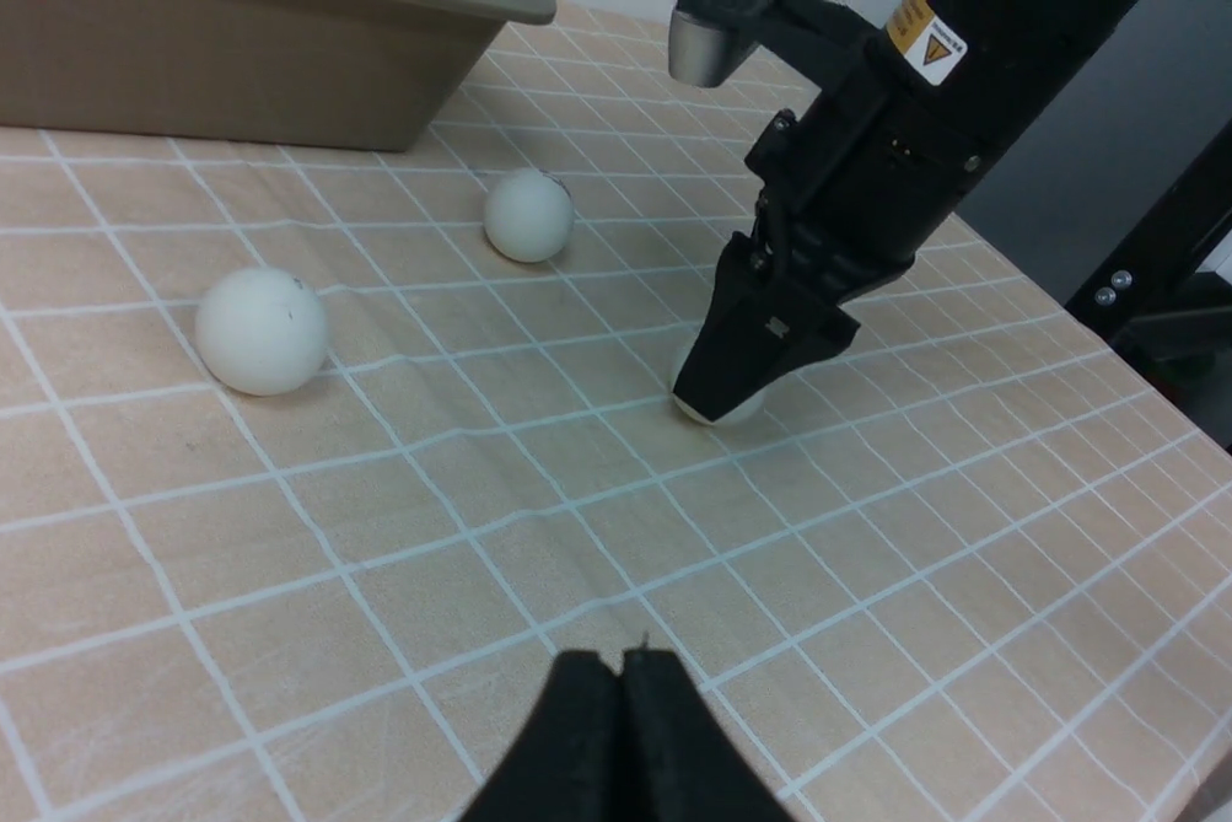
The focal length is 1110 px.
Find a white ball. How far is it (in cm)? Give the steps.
Position in the image: (262, 339)
Opposite edges: (195, 331), (327, 331)
Apparent size = 327 - 195 = 132 px
Real size: about 3.8 cm
Depth = focal length * real size / apparent size = 1110 * 3.8 / 132 = 32.0 cm
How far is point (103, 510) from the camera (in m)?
0.290
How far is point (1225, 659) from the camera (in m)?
0.526
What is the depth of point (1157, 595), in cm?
54.0
